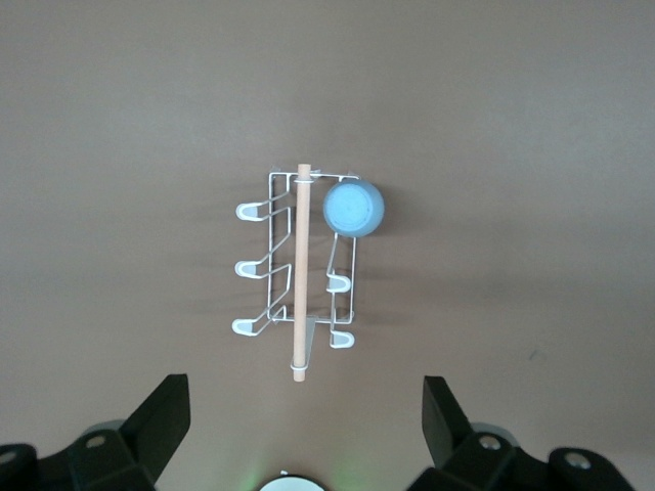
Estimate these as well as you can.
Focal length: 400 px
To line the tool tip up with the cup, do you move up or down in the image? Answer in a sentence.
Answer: In the wrist camera frame, the gripper points at the cup by going up.
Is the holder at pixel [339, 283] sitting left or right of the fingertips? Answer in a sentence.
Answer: In this image, the holder sits on the gripper's right.
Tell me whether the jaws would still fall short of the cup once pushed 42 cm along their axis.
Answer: No
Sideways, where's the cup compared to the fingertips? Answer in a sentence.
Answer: Measured sideways from the fingers, the position of the cup is 3.6 cm to the right.
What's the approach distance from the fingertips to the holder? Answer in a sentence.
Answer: The forward offset of the holder from the gripper's fingertips along the approach axis is 29.3 cm.
